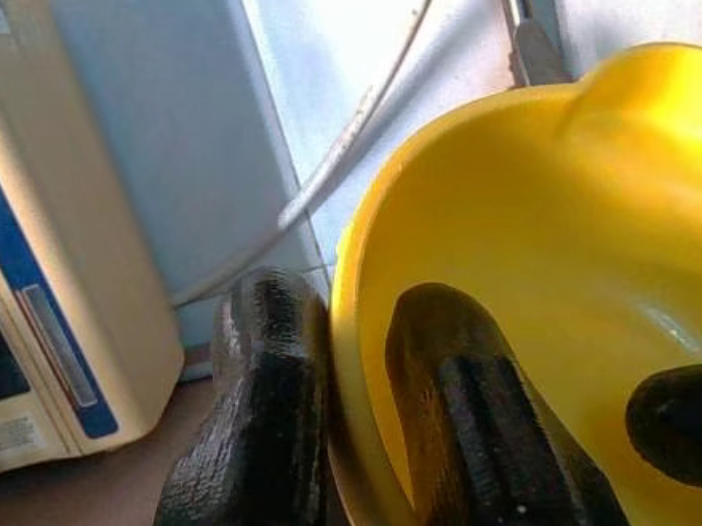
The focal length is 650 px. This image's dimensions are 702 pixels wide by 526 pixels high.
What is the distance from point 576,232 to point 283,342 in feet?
0.322

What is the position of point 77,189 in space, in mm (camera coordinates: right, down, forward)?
(-148, -40, 344)

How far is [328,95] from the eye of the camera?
44.5 centimetres

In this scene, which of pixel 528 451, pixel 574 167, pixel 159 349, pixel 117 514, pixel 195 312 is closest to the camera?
pixel 528 451

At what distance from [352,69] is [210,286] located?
0.611ft

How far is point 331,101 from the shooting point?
447mm

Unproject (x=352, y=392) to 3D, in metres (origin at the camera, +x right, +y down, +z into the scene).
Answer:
(0.000, 0.017, 0.085)

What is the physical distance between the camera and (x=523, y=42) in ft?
1.217

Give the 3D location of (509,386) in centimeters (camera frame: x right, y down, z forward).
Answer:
(1.8, 1.4, 7.4)

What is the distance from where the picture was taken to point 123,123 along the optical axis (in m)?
0.449

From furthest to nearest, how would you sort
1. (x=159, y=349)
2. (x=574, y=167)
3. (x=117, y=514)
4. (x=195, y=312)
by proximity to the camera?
1. (x=195, y=312)
2. (x=159, y=349)
3. (x=117, y=514)
4. (x=574, y=167)

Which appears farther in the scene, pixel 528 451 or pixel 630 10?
pixel 630 10

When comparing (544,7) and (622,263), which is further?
(544,7)

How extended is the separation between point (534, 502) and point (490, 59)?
41.5 cm

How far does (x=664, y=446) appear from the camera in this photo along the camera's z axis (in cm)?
12.4

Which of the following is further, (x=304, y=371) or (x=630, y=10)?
(x=630, y=10)

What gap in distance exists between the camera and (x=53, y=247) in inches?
12.02

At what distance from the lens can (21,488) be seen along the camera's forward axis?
0.358 metres

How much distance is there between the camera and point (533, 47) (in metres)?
0.371

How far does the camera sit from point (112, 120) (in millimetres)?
448

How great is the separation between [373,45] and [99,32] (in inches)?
7.29

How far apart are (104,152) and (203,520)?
392 mm

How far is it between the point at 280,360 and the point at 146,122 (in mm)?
410
